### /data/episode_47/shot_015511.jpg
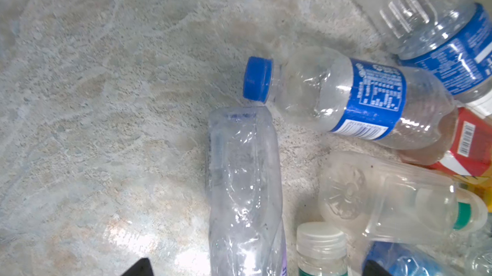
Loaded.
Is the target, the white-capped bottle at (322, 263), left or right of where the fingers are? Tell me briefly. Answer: I'd say right.
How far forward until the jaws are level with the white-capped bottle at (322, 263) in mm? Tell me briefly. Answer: 56 mm.
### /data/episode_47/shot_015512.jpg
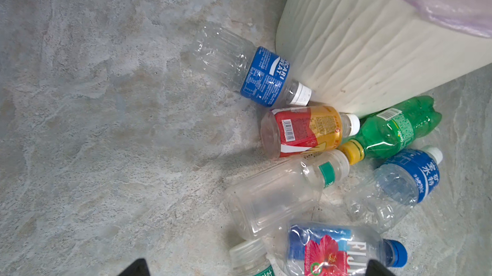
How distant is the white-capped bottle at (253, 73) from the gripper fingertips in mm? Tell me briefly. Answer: I estimate 218 mm.
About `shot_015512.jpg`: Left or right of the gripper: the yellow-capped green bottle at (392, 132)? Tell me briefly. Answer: My answer: right.
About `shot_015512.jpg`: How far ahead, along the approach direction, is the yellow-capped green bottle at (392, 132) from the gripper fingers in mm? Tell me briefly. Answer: The yellow-capped green bottle at (392, 132): 216 mm.
